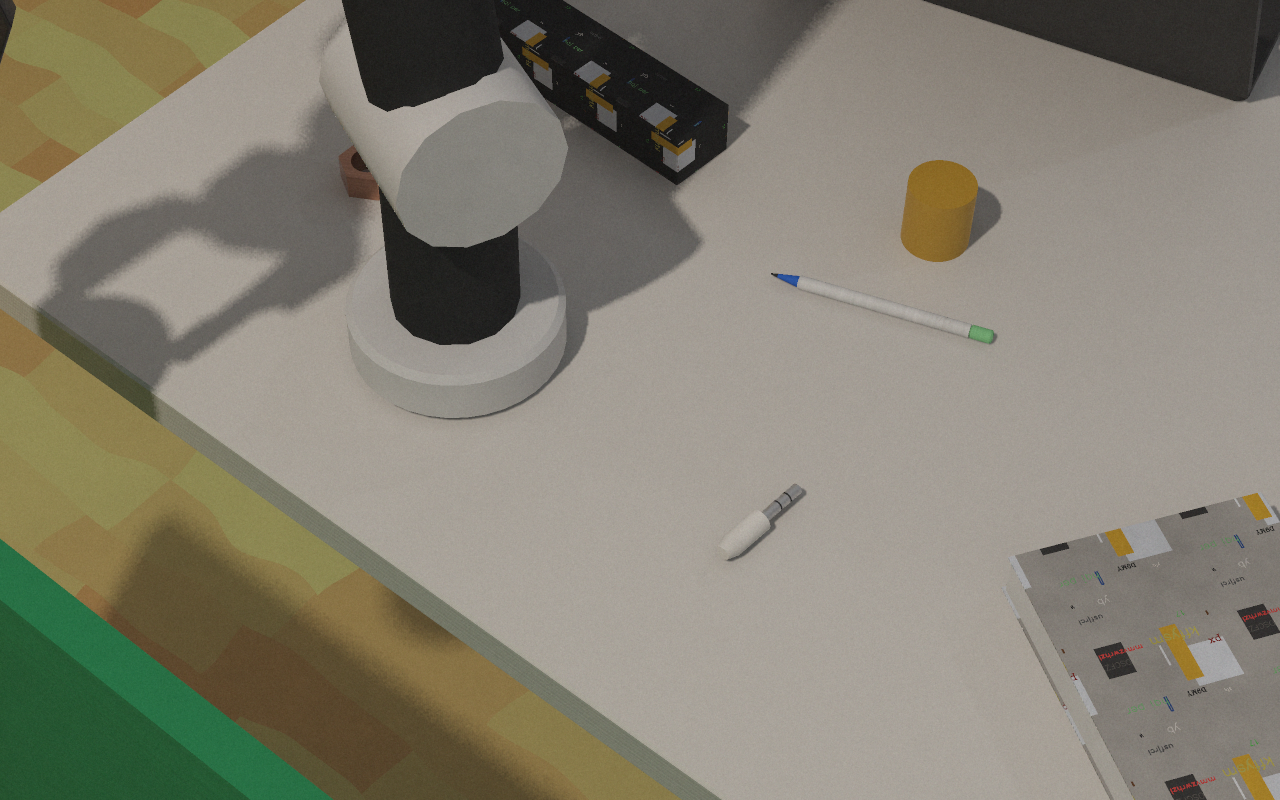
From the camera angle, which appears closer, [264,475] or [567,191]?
[264,475]

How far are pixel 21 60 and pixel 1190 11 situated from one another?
1483mm

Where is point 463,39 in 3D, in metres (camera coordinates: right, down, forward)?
(-0.084, -0.171, 1.073)

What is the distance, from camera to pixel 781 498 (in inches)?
47.14

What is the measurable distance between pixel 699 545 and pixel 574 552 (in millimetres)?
66

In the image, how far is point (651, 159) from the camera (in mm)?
1366

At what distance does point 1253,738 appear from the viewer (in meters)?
1.084

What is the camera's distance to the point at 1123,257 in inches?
52.31

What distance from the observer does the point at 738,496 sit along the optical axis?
3.970ft

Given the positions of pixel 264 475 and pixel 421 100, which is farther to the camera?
pixel 264 475

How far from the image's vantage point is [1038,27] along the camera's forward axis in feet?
4.728

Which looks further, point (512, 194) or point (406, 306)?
point (406, 306)

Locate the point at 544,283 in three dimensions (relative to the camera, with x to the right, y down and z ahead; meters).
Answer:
(-0.053, -0.065, 1.262)

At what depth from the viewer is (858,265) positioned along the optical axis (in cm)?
132.2

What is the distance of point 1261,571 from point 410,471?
17.59 inches

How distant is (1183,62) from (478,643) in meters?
0.581

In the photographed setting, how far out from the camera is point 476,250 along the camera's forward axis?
118.1 centimetres
